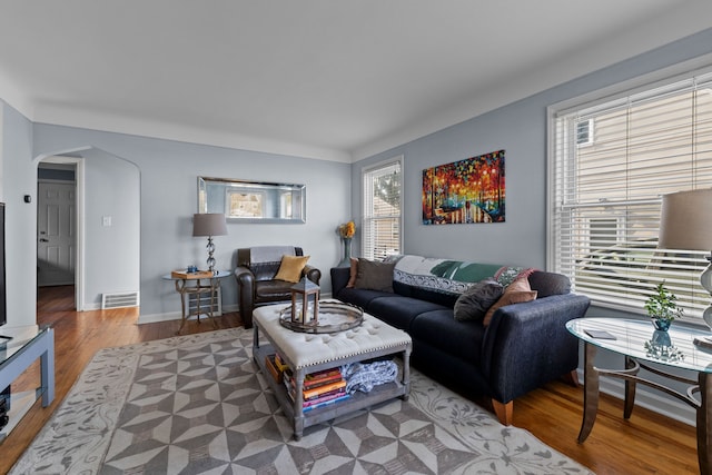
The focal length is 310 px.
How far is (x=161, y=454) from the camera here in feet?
5.28

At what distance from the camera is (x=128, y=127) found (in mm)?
3840

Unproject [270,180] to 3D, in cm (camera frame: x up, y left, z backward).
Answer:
(86, 129, -476)

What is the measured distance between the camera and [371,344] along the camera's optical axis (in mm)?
1943

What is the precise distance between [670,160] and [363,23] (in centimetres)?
219

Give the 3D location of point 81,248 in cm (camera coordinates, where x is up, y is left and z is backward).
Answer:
(-16, 395, -453)

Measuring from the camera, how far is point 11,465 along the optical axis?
154cm

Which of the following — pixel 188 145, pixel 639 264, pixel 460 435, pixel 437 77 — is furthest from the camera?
pixel 188 145

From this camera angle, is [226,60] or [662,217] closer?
[662,217]

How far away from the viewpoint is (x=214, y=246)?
4324 mm

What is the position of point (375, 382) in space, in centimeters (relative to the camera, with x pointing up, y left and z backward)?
(-94, -13, -205)

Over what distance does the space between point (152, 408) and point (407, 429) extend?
63.6 inches

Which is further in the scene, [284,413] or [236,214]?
[236,214]

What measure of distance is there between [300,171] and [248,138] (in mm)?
901

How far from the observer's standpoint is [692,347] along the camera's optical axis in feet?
4.91

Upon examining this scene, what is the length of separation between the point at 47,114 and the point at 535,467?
5288 mm

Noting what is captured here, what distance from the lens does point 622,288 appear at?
2.23m

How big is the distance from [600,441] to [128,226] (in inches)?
235

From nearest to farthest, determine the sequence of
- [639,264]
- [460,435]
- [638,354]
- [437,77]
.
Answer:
[638,354]
[460,435]
[639,264]
[437,77]

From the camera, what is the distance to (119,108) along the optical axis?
11.5 ft

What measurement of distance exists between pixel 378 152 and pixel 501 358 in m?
3.56

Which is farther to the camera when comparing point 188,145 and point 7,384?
point 188,145

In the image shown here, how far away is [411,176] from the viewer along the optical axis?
4.14 m
